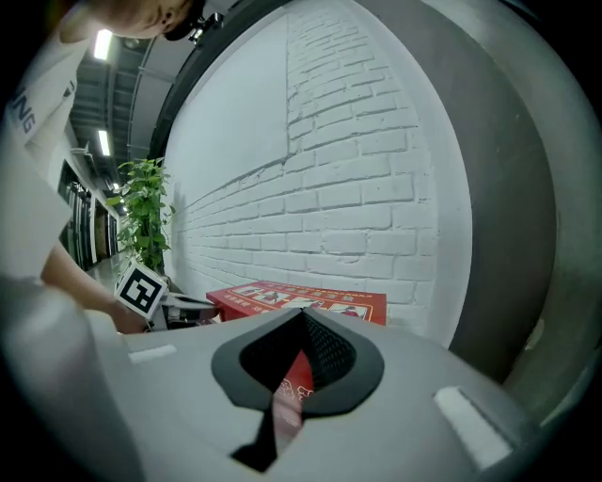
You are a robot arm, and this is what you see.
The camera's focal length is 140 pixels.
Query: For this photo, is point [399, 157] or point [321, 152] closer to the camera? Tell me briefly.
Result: Checking point [399, 157] against point [321, 152], the one with less depth is point [399, 157].
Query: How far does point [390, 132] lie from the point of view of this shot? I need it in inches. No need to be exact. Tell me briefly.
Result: Point [390, 132] is at a depth of 10 inches.
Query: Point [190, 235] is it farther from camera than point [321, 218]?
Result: Yes
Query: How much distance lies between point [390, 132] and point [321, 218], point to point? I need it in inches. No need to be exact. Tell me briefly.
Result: The actual distance between point [390, 132] and point [321, 218] is close to 11 inches.
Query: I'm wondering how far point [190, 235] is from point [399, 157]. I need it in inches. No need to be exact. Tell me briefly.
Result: In the real scene, point [399, 157] and point [190, 235] are separated by 52 inches, point to point.
